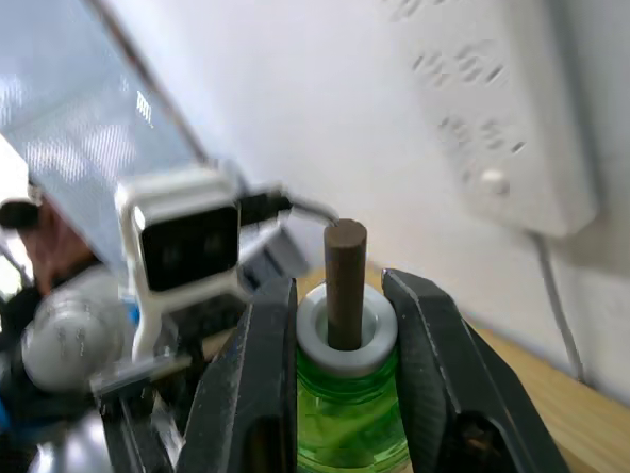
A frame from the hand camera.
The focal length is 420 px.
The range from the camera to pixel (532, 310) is 35.7 cm.
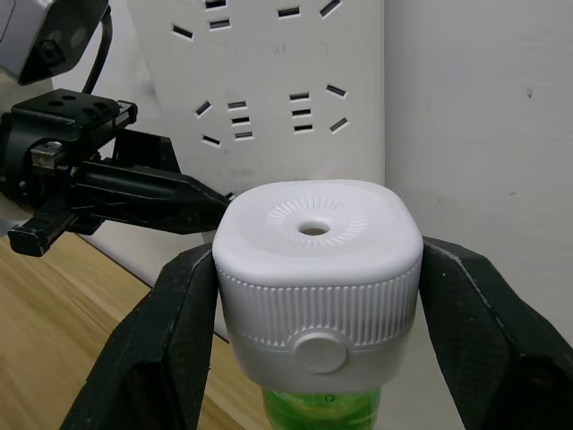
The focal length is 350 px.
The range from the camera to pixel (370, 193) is 11.5 cm.
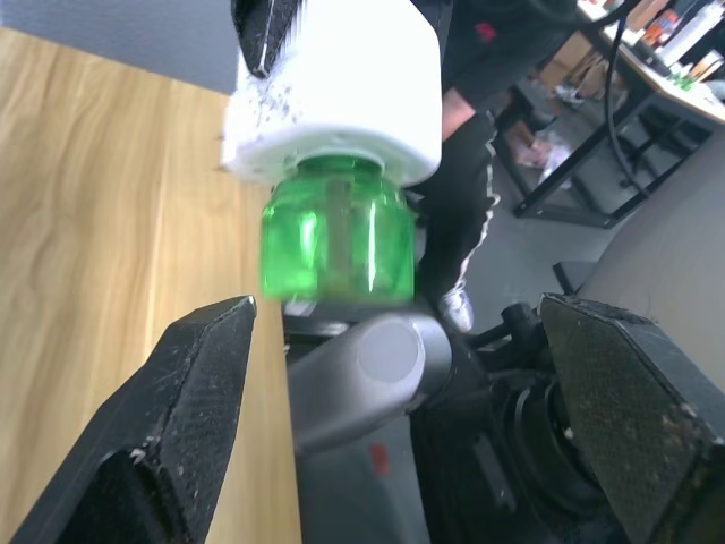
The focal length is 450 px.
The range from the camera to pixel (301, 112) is 9.4 cm.
